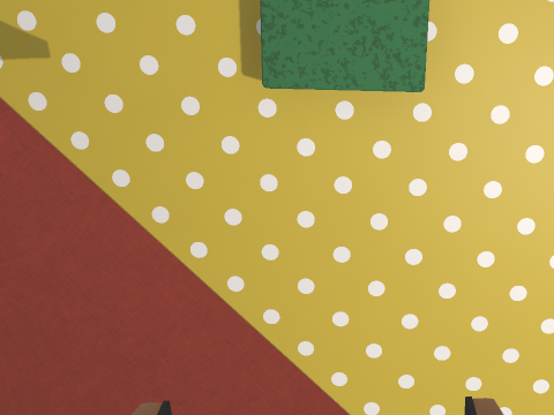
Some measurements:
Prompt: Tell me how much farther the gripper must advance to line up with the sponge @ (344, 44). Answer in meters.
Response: 0.302 meters

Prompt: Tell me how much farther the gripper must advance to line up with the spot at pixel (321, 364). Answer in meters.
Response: 0.321 meters

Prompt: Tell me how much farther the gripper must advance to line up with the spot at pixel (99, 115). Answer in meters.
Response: 0.338 meters

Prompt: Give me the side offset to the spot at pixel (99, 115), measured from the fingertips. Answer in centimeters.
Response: left: 19.0 centimeters

